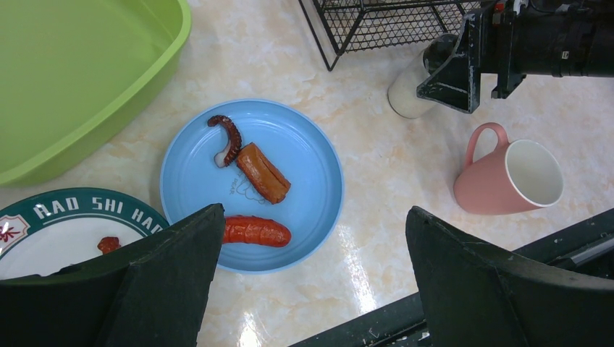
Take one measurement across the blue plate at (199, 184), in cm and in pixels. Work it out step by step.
Physical size ≈ 19.9 cm
Edge pixels: (186, 125), (322, 243)
Apparent size = √((322 − 186)² + (243 − 125)²) = 180 px
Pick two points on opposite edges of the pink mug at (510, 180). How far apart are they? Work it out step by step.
Physical size ≈ 9.3 cm
Edge pixels: (499, 214), (525, 139)
Apparent size = √((525 − 499)² + (214 − 139)²) = 79 px
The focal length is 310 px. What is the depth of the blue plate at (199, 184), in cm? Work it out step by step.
Distance = focal length × physical size / apparent size = 310 × 19.9 / 180 = 34.3 cm
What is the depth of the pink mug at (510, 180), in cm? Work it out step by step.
Distance = focal length × physical size / apparent size = 310 × 9.3 / 79 = 36.5 cm
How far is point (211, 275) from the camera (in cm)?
13.2
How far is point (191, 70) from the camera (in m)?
0.391
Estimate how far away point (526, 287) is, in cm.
6.5
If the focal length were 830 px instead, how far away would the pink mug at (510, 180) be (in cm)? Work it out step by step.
Distance = focal length × physical size / apparent size = 830 × 9.3 / 79 = 97.7 cm
